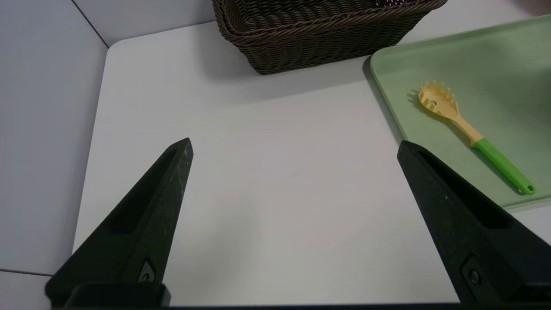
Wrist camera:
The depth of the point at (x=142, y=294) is 58 mm.
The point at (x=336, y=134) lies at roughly 370 mm from the camera.
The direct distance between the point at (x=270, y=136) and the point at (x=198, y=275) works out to 192 mm.
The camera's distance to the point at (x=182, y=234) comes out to 327 mm.
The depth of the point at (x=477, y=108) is 365 mm.
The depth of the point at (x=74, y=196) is 368 mm.
